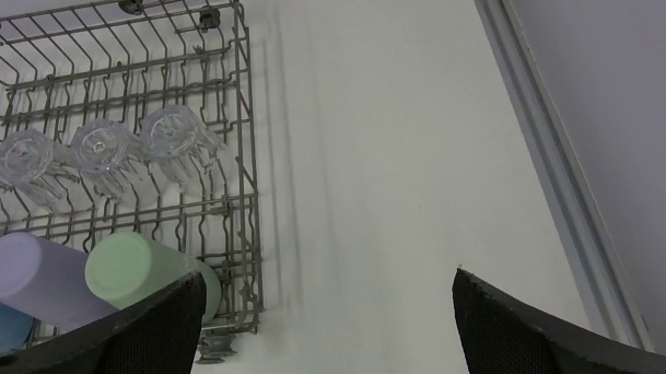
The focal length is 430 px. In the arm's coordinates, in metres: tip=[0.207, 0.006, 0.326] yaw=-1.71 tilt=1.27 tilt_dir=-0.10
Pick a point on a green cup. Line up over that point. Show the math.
Green cup: pixel (137, 271)
Where the gripper would land: (362, 360)
Offset right in the image ≈ -0.177 m
Offset up in the image ≈ 0.059 m
Image right, in the arm's axes = (cos(yaw), sin(yaw)) = (cos(-1.71), sin(-1.71)) = (-0.139, -0.990)
Image up, in the arm's axes = (-sin(yaw), cos(yaw)) = (0.990, -0.139)
Move = offset right × image right + offset up × image up = -0.177 × (-0.139, -0.990) + 0.059 × (0.990, -0.139) = (0.083, 0.167) m
Target = tip + move = (0.207, 0.006) + (0.083, 0.167) = (0.290, 0.173) m
Length of the move = √(0.083² + 0.167²) = 0.186 m
Lined up before moving (within 0.02 m)? 0.186 ≥ 0.02, so no
